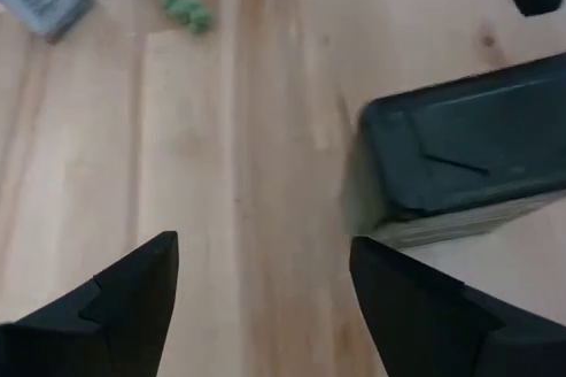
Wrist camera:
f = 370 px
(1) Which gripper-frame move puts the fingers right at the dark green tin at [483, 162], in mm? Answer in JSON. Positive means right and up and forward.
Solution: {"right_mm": 44, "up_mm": 33, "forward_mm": -19}
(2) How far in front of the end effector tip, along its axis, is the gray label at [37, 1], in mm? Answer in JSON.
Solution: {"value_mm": 128}
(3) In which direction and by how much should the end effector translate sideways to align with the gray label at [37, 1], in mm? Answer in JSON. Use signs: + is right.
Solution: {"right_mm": -117}
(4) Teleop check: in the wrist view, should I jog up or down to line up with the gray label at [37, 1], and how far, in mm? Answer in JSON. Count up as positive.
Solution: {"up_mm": 79}
